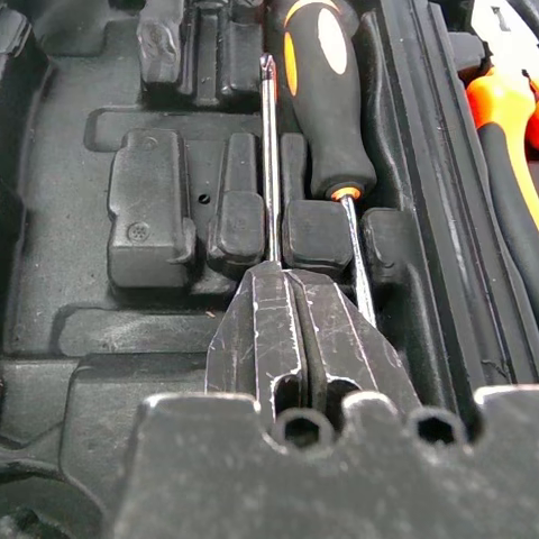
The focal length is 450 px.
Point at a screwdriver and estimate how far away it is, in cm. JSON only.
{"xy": [319, 55], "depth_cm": 13.9}
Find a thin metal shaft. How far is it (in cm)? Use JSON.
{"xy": [272, 174], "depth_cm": 12.4}
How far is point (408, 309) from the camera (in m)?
0.108
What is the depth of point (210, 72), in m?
0.151
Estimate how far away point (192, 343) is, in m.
0.114
